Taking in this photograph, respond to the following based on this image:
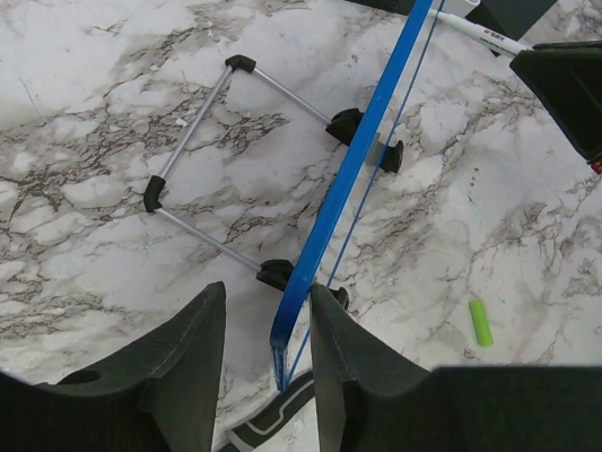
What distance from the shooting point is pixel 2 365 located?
0.254m

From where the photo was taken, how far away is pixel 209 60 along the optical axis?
360mm

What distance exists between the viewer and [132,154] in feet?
1.037

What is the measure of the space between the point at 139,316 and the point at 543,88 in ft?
0.999

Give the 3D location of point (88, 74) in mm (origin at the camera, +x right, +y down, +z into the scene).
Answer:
(-154, -110, 317)

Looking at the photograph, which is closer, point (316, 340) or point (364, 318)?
point (316, 340)

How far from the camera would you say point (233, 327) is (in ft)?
1.039

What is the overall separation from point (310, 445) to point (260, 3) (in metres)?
0.368

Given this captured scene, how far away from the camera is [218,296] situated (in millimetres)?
135

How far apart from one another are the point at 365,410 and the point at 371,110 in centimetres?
11.3

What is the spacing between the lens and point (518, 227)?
1.521 feet

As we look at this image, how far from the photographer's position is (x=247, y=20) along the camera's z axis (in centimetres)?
38.4

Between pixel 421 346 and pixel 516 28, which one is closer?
pixel 421 346

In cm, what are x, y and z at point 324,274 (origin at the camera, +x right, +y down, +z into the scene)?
(1.9, 3.9, 35.7)

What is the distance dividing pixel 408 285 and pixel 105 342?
0.247m

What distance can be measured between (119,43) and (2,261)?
0.179 m

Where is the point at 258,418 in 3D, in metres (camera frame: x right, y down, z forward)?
(-0.030, 0.134, 0.302)

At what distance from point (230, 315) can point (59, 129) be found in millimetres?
176

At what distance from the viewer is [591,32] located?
0.610 meters

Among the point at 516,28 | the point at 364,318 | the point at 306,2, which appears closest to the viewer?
the point at 364,318

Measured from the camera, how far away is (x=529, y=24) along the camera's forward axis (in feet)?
1.686

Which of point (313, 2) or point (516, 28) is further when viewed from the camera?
point (516, 28)

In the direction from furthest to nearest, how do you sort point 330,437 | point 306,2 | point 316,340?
point 306,2
point 316,340
point 330,437
